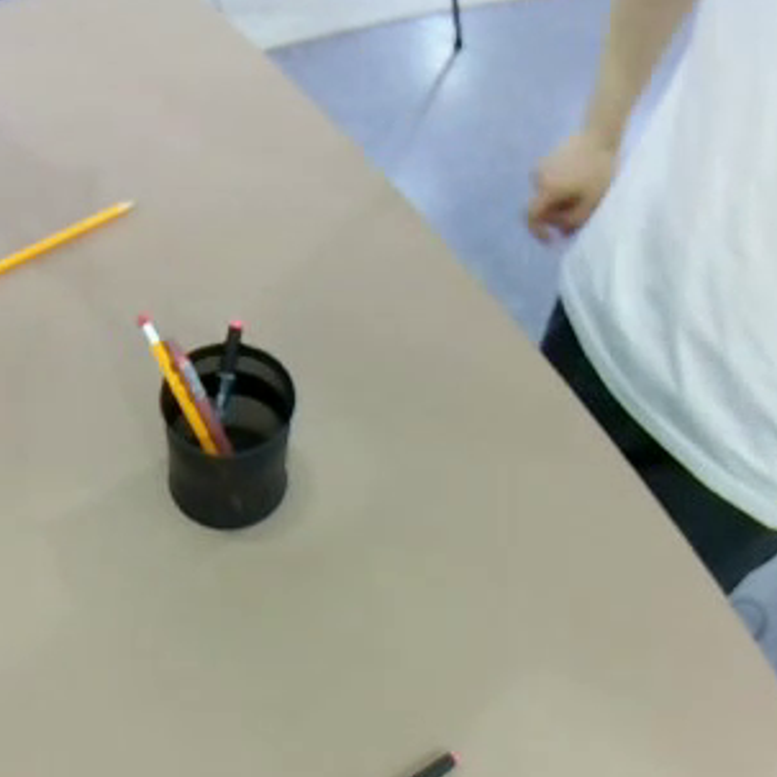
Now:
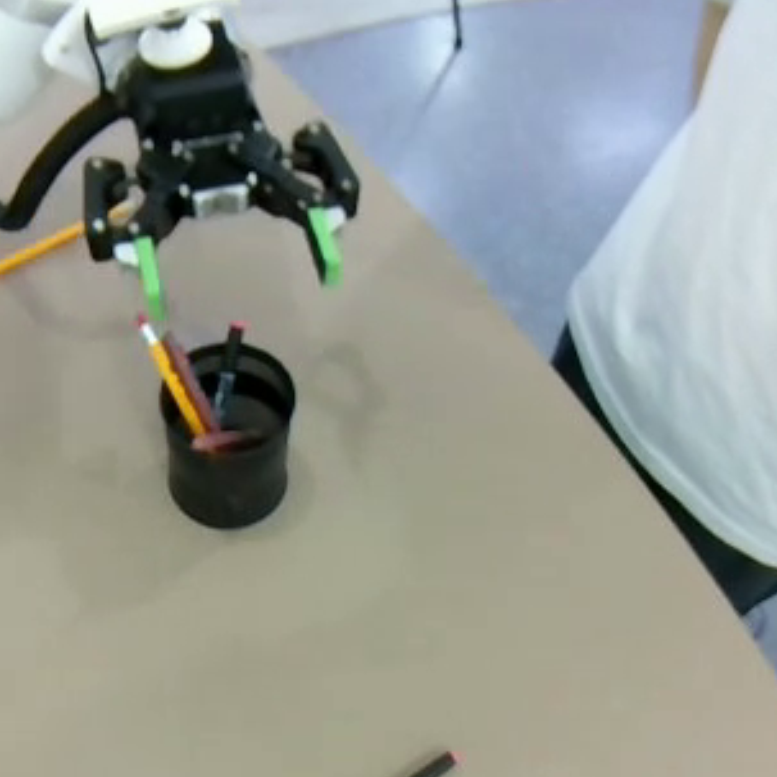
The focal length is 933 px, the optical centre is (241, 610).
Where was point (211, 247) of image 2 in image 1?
[210, 249]
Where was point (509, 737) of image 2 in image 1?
[509, 738]
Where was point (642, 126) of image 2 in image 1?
[642, 127]
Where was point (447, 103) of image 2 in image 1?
[446, 104]
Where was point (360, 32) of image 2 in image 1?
[360, 32]
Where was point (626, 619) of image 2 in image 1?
[627, 619]
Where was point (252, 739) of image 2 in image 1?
[252, 740]
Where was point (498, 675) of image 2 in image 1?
[499, 676]
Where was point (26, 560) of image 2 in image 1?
[26, 560]
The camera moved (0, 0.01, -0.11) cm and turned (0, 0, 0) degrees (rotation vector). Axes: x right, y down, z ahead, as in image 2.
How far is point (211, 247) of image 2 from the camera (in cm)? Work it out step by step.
Match in image 1: (210, 249)
Lens distortion: too large to triangulate
Depth ≈ 72.0 cm
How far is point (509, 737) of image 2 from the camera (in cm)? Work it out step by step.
Match in image 1: (509, 738)
Lens distortion: too large to triangulate
Depth ≈ 57.3 cm
